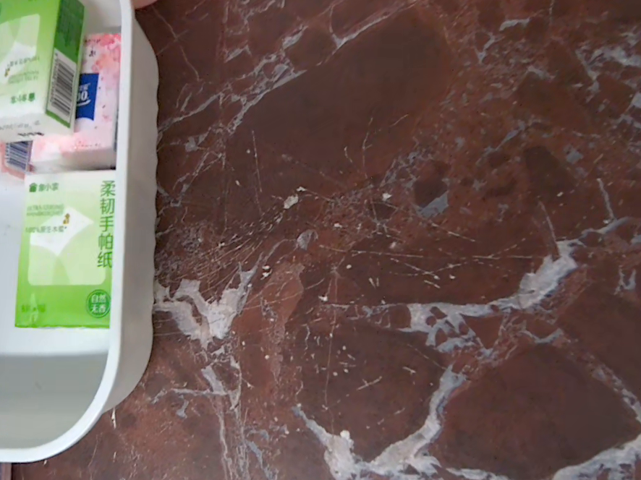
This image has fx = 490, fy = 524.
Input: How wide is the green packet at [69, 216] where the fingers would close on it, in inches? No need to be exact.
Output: 2 in
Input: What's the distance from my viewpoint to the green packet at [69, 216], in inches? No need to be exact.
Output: 9 in
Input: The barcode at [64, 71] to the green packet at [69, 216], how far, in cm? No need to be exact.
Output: 8 cm
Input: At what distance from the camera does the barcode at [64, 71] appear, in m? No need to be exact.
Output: 0.27 m
